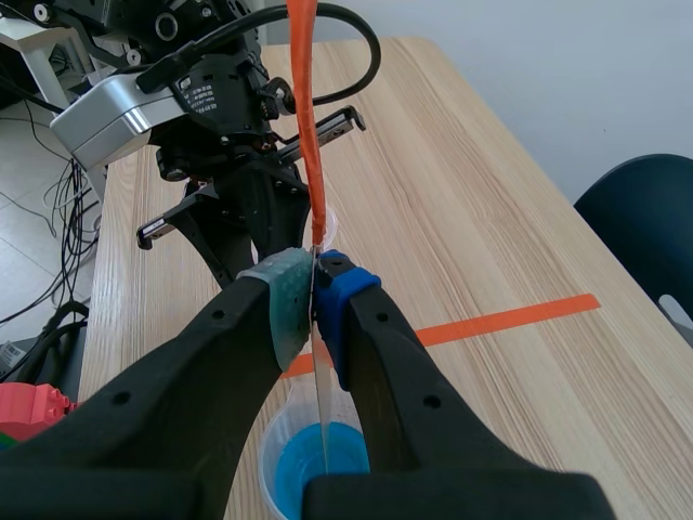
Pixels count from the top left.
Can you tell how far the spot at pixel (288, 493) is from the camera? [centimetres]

30.1 centimetres

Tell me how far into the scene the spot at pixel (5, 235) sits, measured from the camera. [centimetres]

143.9 centimetres

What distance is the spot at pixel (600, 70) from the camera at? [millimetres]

844 millimetres

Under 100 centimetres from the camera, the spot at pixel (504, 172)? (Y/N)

Y

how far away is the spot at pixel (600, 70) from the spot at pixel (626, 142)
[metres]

0.157 metres

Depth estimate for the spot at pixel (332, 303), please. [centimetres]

10.5 centimetres

